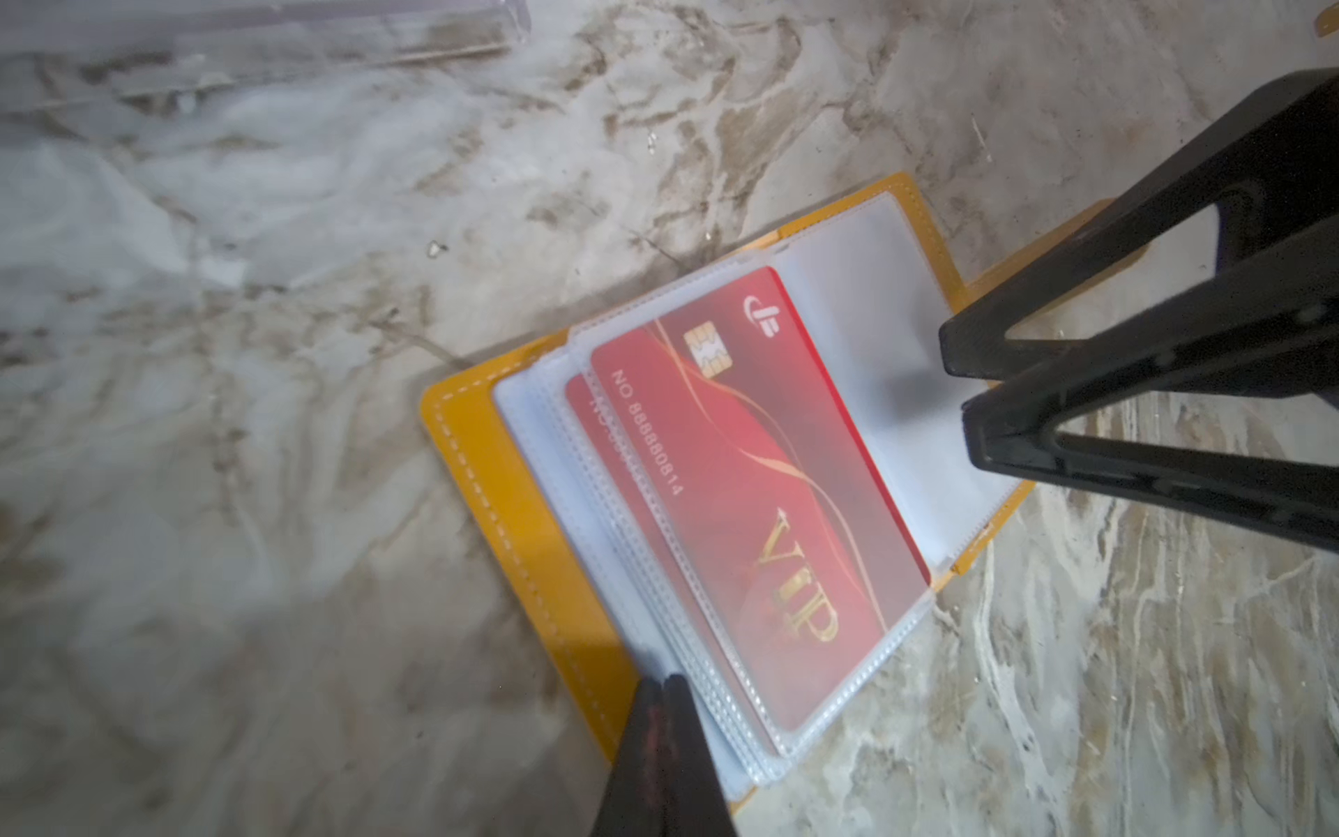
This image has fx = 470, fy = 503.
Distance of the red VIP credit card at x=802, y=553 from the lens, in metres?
0.106
